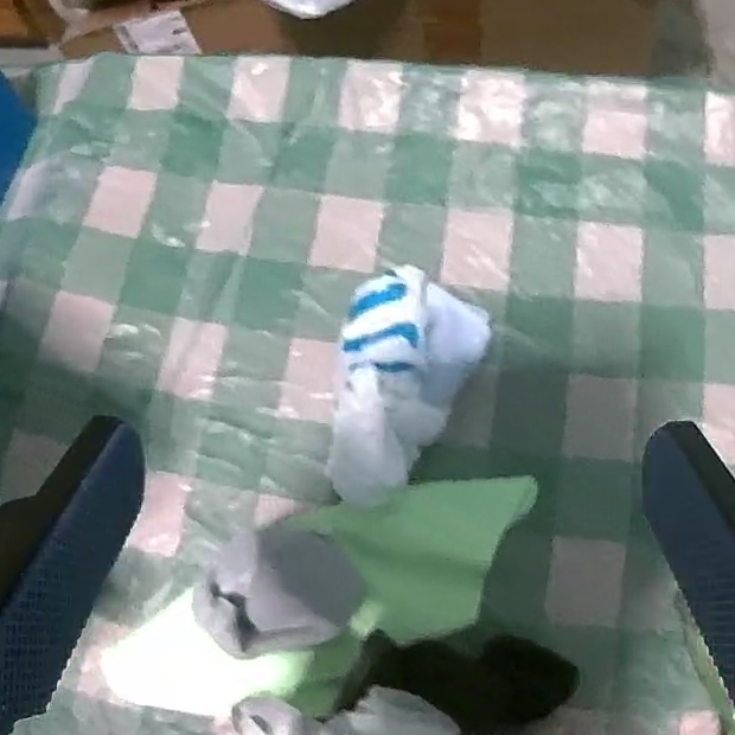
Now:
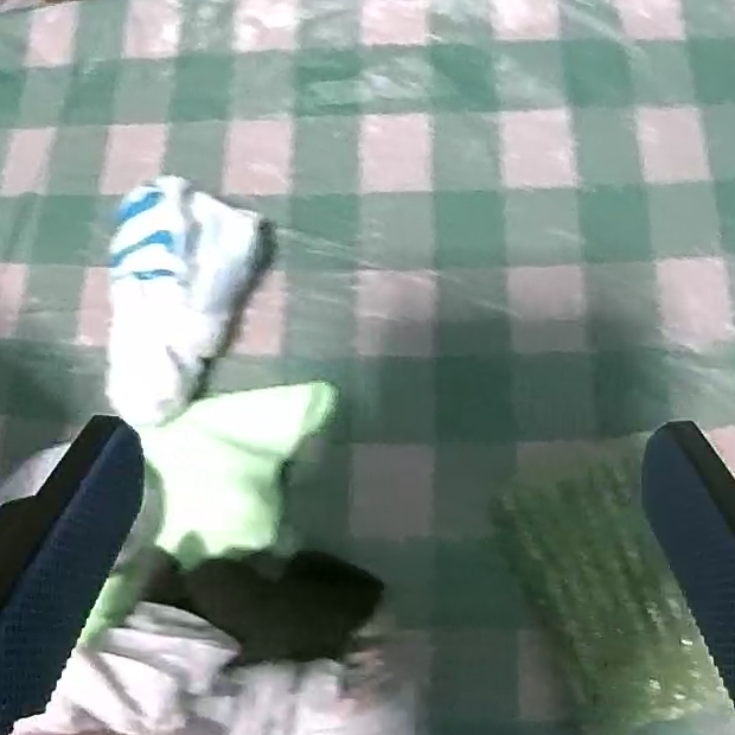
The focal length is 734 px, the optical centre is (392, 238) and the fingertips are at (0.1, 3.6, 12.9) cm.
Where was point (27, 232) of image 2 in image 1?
[227, 293]
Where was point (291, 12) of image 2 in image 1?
[515, 108]
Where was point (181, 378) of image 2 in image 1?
[405, 466]
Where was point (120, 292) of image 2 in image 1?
[359, 379]
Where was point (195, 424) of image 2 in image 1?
[412, 510]
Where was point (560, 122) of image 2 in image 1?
out of view
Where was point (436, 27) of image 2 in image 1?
[652, 143]
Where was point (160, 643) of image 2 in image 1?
[395, 726]
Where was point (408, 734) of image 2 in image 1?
out of view
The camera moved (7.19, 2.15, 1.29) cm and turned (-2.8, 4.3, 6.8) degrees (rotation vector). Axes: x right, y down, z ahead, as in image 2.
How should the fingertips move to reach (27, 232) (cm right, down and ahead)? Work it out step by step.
In image 1: (227, 293)
Lens distortion: too large to triangulate
Depth by eye ≈ 30.9 cm
Right of the camera ≈ -16.8 cm
Down from the camera ≈ -0.2 cm
Offset = (right, down, depth) - fingertips = (-16.8, -0.2, 30.9) - (0.1, 3.6, 12.9) = (-16.9, -3.8, 18.0) cm
Between the fingers? no
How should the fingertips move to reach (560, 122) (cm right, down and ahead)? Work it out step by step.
In image 1: out of view, so can't triangulate
Depth by eye ≈ 31.0 cm
Right of the camera ≈ 7.3 cm
Down from the camera ≈ -5.0 cm
Offset = (right, down, depth) - fingertips = (7.3, -5.0, 31.0) - (0.1, 3.6, 12.9) = (7.2, -8.6, 18.1) cm
Between the fingers? no
